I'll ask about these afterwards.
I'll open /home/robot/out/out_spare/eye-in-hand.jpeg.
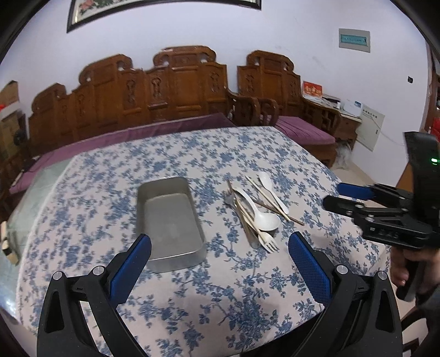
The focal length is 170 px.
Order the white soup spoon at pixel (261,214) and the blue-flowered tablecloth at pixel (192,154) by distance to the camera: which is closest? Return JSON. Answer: {"answer": "white soup spoon"}
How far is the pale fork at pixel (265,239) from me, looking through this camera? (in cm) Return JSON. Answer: {"answer_cm": 30.7}
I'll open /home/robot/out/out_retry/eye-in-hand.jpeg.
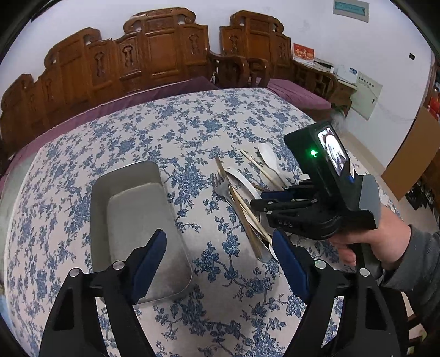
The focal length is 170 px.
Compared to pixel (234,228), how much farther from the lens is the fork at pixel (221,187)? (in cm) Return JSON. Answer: {"answer_cm": 4.3}
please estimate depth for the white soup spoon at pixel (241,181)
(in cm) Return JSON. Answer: {"answer_cm": 29.1}
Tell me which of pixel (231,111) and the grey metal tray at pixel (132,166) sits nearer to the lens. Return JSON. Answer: {"answer": "grey metal tray at pixel (132,166)"}
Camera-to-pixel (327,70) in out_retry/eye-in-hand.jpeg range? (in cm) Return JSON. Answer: {"answer_cm": 114.7}
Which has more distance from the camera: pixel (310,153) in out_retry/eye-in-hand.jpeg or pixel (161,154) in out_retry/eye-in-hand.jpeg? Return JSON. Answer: {"answer": "pixel (161,154) in out_retry/eye-in-hand.jpeg"}
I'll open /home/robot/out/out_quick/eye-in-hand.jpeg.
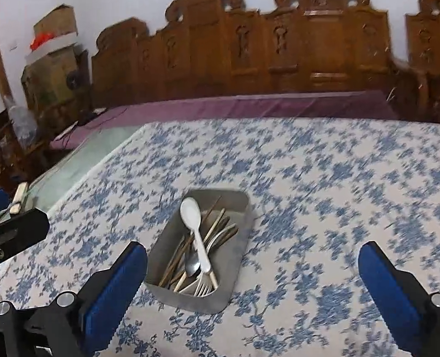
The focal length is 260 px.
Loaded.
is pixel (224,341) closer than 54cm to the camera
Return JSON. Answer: {"answer": true}
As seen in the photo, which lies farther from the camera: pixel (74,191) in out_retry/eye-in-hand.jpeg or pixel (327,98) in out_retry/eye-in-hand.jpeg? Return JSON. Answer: {"answer": "pixel (327,98) in out_retry/eye-in-hand.jpeg"}
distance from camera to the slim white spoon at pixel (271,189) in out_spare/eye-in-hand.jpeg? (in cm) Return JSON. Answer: {"answer_cm": 44.7}
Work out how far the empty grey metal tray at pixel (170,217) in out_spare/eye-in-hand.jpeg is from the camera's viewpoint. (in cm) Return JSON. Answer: {"answer_cm": 36.8}
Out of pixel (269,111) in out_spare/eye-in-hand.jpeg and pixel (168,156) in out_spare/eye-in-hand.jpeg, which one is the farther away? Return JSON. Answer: {"answer": "pixel (269,111) in out_spare/eye-in-hand.jpeg"}
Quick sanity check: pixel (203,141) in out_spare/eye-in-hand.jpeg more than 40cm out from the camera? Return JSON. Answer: {"answer": true}
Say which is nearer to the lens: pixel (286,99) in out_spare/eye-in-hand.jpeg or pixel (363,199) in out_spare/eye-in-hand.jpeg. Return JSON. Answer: {"answer": "pixel (363,199) in out_spare/eye-in-hand.jpeg"}
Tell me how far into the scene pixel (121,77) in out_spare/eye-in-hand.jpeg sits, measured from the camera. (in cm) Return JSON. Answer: {"answer_cm": 99.2}
